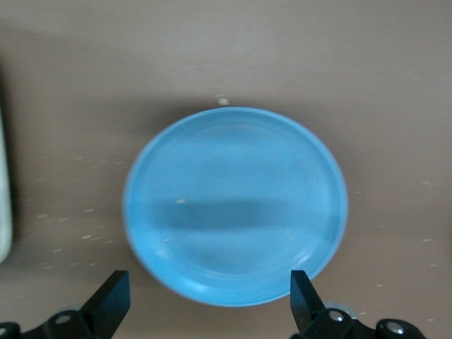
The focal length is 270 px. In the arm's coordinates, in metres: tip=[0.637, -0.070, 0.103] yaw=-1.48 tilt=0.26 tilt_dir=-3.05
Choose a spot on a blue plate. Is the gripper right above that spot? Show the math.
Blue plate: pixel (236, 192)
Where the gripper would land: (217, 200)
Error right in the image ≈ 0.019 m
Error up in the image ≈ 0.007 m
Image right, in the arm's axes = (cos(yaw), sin(yaw)) = (cos(-1.48), sin(-1.48)) = (0.091, -0.996)
Image up, in the arm's axes = (-sin(yaw), cos(yaw)) = (0.996, 0.091)
Move = error right × image right + error up × image up = 0.019 × (0.091, -0.996) + 0.007 × (0.996, 0.091) = (0.009, -0.018) m
New position = tip + move = (0.637, -0.070) + (0.009, -0.018) = (0.646, -0.088) m
Distance to move = √(0.009² + (-0.018)²) = 0.02012 m
Lined up (within 0.02 m)? 0.02012 ≥ 0.02, so no
